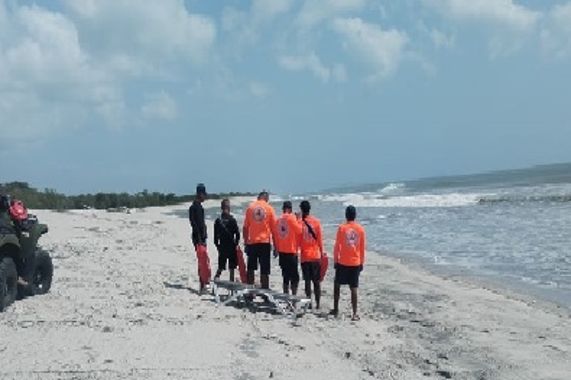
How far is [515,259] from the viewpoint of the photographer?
17.4 metres

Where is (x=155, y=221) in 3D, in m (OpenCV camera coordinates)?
(-5.52, 1.35, 28.97)

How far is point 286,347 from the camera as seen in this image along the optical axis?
7993mm

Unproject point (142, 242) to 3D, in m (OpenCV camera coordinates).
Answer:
(-4.05, 1.47, 19.28)

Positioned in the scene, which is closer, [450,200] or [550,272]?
[550,272]

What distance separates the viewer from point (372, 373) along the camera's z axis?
7180 millimetres

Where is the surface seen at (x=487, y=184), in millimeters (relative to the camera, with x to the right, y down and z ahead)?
(22602, -621, 78653)

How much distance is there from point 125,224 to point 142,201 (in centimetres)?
2406

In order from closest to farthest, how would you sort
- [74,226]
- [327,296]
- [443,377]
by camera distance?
[443,377] → [327,296] → [74,226]

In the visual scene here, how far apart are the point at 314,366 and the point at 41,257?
4575mm

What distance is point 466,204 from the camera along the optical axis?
42765mm

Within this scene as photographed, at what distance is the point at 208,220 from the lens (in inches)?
1341

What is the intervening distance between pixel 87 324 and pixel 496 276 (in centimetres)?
981

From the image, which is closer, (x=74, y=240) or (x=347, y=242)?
(x=347, y=242)

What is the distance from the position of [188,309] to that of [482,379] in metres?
4.14

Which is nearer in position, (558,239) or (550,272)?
(550,272)

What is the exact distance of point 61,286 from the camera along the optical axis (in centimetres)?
1066

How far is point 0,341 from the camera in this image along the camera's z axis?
23.1 ft

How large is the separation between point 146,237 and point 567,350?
47.5ft

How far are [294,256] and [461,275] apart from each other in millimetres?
5549

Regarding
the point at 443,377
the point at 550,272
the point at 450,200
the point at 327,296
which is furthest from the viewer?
the point at 450,200

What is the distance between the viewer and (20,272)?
928cm

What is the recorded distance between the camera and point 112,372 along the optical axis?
20.7 ft
